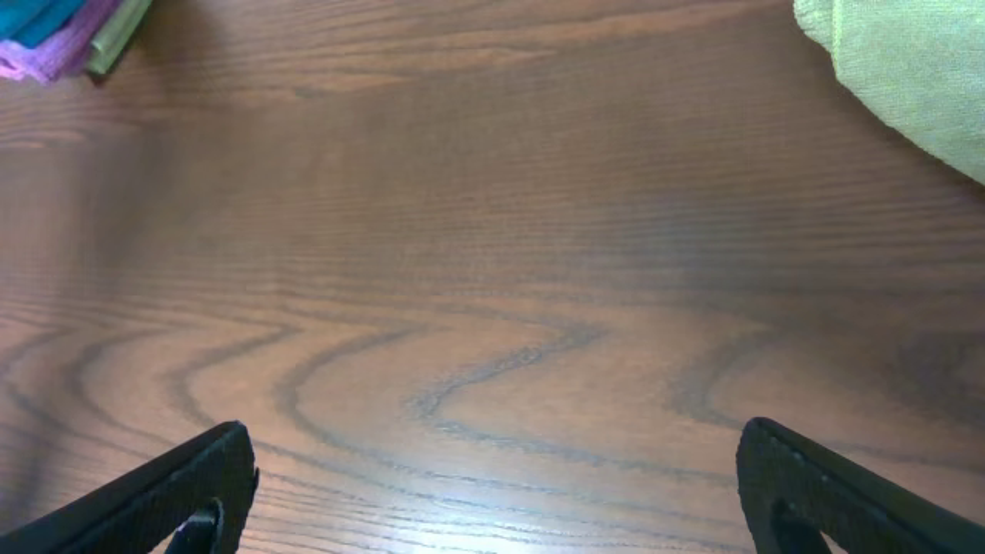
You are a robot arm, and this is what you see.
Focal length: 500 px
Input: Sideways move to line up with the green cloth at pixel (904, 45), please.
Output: right: 19.1 centimeters
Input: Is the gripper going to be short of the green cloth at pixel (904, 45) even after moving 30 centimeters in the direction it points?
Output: no
